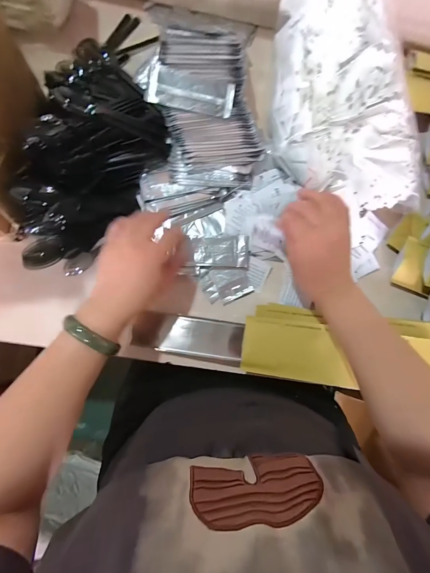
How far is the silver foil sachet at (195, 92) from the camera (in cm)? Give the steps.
Edges: (148, 79), (233, 102)
Actual size: about 12.8 cm
Size in the image = sqrt((233 - 148)^2 + (102 - 79)^2) = 88 px
Focal length: about 270 px
Depth = focal length * actual size / size in the image = 270 * 12.8 / 88 = 39.3 cm
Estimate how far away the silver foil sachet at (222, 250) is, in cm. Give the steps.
Edges: (189, 252), (249, 252)
Actual size: about 9.2 cm
Size in the image = 249 - 189 = 60 px
Depth = focal length * actual size / size in the image = 270 * 9.2 / 60 = 41.4 cm
